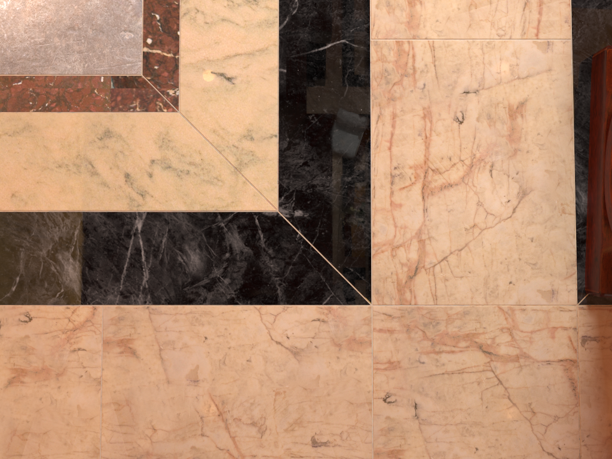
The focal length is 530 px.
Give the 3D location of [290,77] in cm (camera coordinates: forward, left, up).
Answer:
(131, 4, 32)

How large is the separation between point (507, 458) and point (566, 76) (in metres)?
0.94

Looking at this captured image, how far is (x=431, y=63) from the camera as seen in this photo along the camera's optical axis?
1314 millimetres

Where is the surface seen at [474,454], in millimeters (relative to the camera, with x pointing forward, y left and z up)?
(1276, -407, -593)

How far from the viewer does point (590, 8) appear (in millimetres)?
1320

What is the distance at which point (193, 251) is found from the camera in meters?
1.30

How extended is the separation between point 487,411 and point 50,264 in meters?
1.12

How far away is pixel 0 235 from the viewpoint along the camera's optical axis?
1.30 meters

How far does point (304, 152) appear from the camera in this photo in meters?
1.31

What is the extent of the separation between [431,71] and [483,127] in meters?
0.19

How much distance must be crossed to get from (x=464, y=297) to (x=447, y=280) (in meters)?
0.06

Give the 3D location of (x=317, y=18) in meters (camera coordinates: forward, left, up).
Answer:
(1.32, -0.03, 0.47)

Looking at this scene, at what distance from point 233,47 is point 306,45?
0.59ft

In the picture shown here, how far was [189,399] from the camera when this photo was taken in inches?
50.5

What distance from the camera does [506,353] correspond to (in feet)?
4.22

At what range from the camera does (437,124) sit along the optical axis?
1308 mm

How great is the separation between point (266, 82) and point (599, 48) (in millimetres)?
830

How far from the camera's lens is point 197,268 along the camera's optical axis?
129 cm
